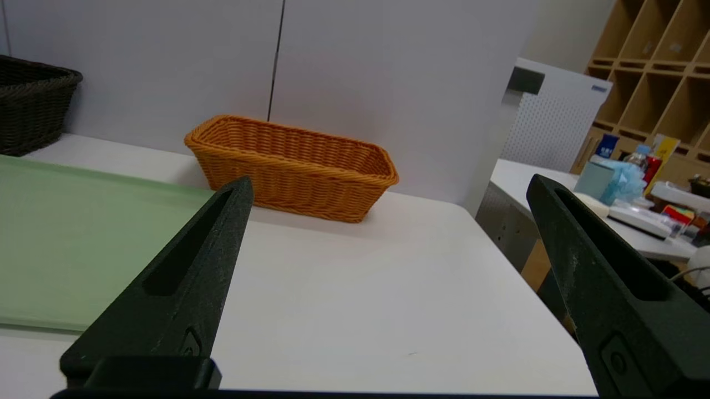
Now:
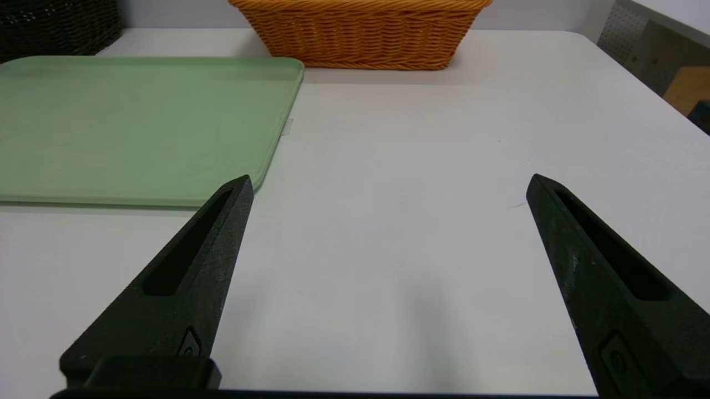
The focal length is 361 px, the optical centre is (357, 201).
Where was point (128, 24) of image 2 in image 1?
[70, 131]
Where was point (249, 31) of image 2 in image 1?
[191, 161]
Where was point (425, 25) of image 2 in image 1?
[347, 189]
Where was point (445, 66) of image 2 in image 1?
[359, 221]
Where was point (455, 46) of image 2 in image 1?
[368, 207]
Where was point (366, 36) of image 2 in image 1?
[298, 188]
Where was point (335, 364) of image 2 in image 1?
out of view
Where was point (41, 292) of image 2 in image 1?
out of view
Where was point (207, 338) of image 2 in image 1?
on the gripper
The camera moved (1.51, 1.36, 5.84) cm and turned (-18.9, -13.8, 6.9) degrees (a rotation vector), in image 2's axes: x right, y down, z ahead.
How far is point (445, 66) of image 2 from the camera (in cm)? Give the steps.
In image 1: (359, 221)
Lens distortion: small
Without the rotation = (359, 221) rotated by (18.9, 13.8, -6.9) degrees = (445, 92)
Parallax in y = 92 − 66 = 26 px
Pixels from centre = 92 − 201 = -109 px
Depth = (focal length × move down − pixels from centre × move ahead) / parallax = (361 × 1.36 − (-109) × 5.84) / 26 = (490.96 − (-636.56)) / 26 = 1127.52 / 26 = 43.4 cm
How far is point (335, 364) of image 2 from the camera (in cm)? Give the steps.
In image 1: out of view, so can't triangulate
Estimated depth ≈ 17.8 cm
